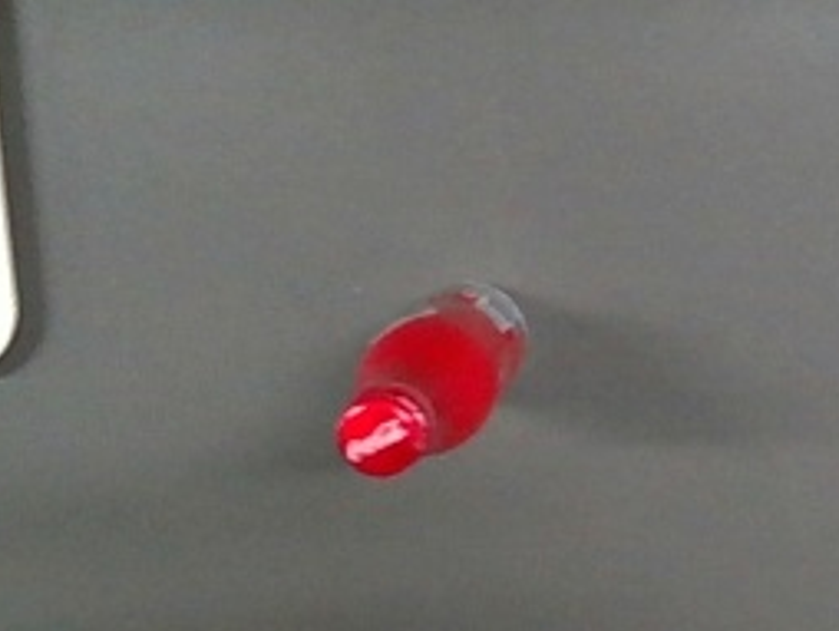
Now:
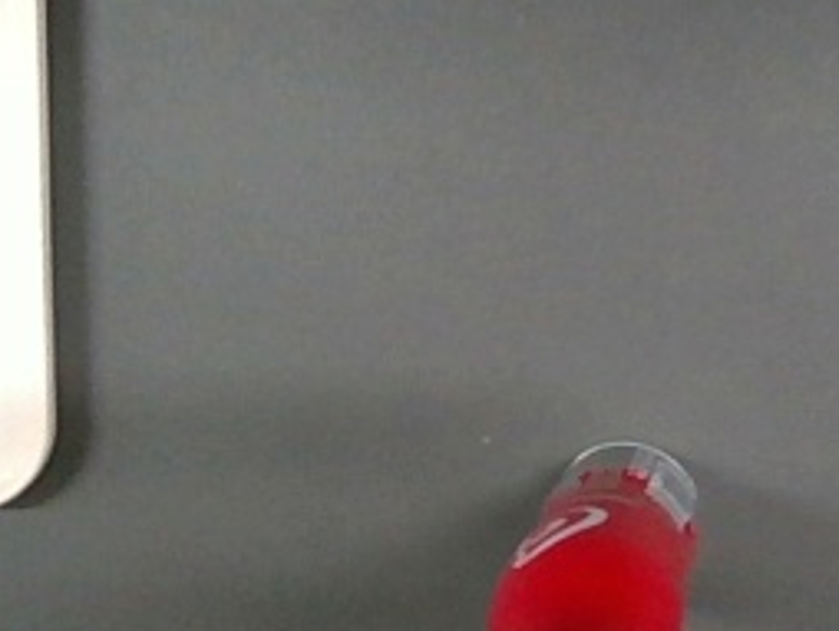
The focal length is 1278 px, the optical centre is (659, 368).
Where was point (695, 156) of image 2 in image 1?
[495, 58]
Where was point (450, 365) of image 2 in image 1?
[324, 233]
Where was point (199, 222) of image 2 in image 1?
[118, 139]
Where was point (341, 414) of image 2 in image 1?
[243, 279]
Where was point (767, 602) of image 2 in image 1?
[585, 397]
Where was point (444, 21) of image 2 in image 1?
out of view
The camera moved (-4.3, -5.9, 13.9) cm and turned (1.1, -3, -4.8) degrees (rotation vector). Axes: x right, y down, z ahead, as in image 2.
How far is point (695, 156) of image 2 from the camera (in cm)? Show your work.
Same point in image 1: (495, 58)
Lens distortion: small
Without the rotation = (495, 58) rotated by (-1.1, 3, 4.8) degrees = (588, 76)
Shift in x = 588 − 695 = -107 px
Pixels from centre = 588 − 659 = -71 px
Depth = (focal length × move right − pixels from centre × move ahead) / shift = (1278 × (-4.3) − (-71) × 13.9) / (-107) = (-5495.4 − (-986.9)) / (-107) = -4508.5 / (-107) = 42.1 cm
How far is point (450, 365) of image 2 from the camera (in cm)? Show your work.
Same point in image 1: (324, 233)
Lens distortion: small
Without the rotation = (324, 233) rotated by (-1.1, 3, 4.8) degrees = (406, 235)
Shift in y = 235 − 365 = -130 px
Pixels from centre = 235 − 368 = -133 px
Depth = (focal length × move down − pixels from centre × move ahead) / shift = (1278 × (-5.9) − (-133) × 13.9) / (-130) = (-7540.2 − (-1848.7)) / (-130) = -5691.5 / (-130) = 43.8 cm
